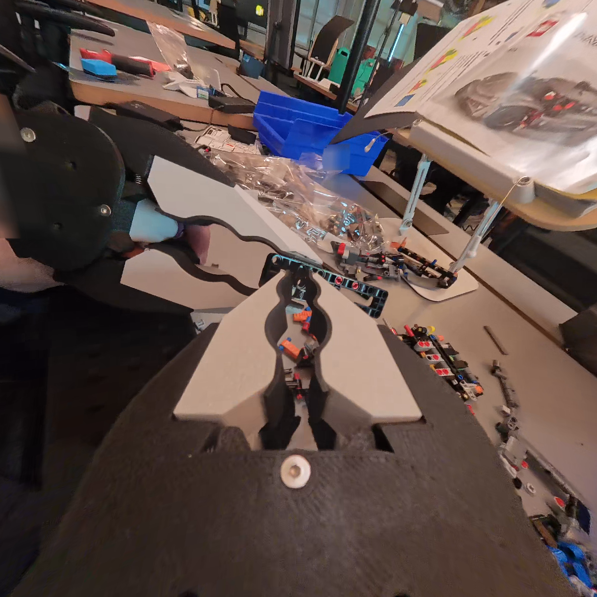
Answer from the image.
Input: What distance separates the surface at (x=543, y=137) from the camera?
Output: Along the camera's viewing axis, the surface at (x=543, y=137) is 28.7 centimetres out.
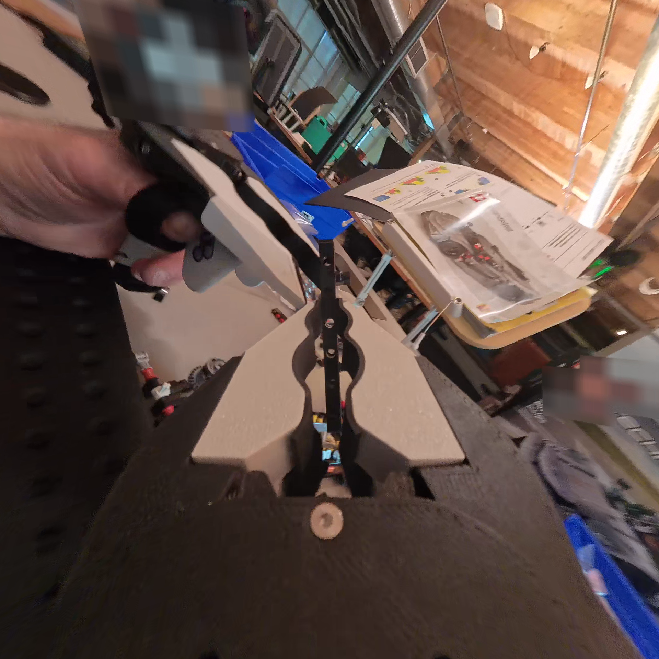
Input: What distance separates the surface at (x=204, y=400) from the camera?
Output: Along the camera's viewing axis, the surface at (x=204, y=400) is 7.7 centimetres out.
